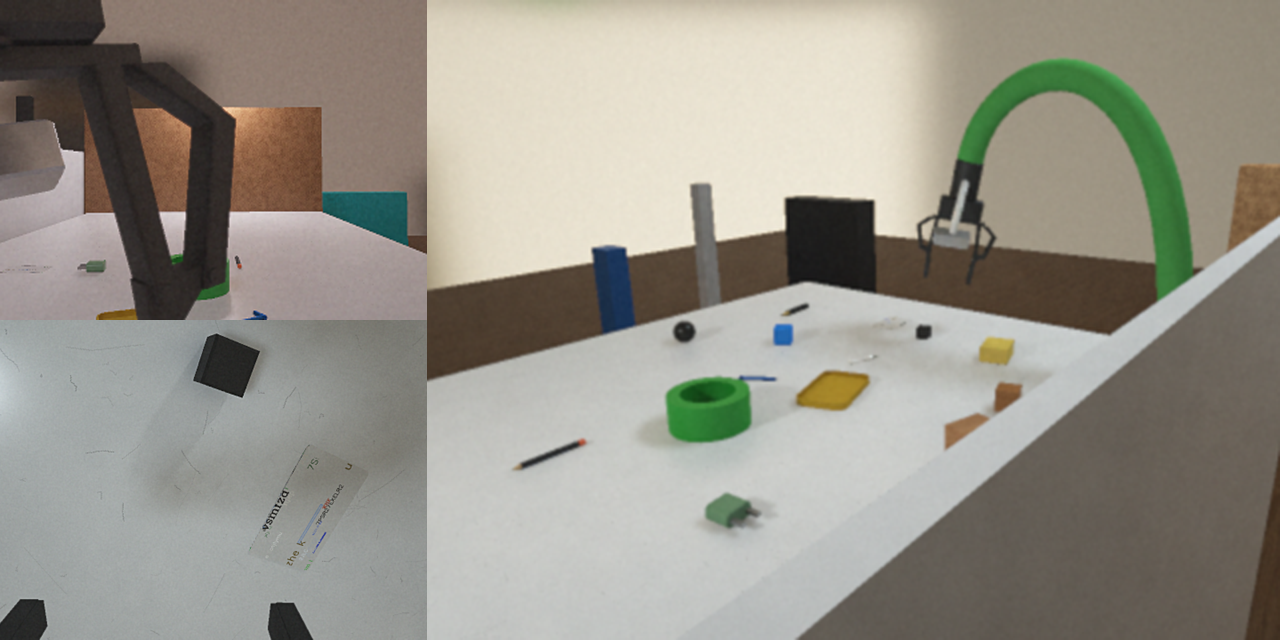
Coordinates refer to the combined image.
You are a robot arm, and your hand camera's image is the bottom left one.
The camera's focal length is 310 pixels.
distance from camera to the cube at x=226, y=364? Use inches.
6.1 in
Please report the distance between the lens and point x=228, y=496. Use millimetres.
207 mm
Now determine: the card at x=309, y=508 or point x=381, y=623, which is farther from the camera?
point x=381, y=623
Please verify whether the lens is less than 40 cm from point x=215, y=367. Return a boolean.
true
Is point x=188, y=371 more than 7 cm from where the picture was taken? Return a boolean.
true
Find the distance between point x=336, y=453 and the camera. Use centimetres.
21.4 cm
